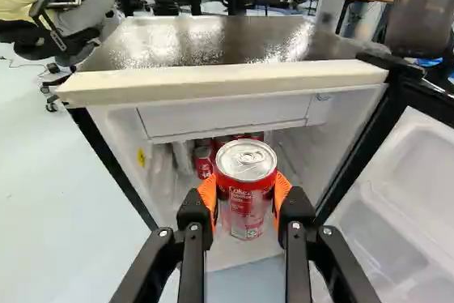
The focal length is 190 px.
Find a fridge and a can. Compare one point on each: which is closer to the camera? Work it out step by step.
Fridge: at (392, 155), depth ≈ 27.7 cm
Can: at (246, 168), depth ≈ 17.4 cm
Depths: 17.4 < 27.7
Closer: can
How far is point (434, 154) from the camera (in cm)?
25.4
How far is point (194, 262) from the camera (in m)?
0.104
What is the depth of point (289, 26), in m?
0.459
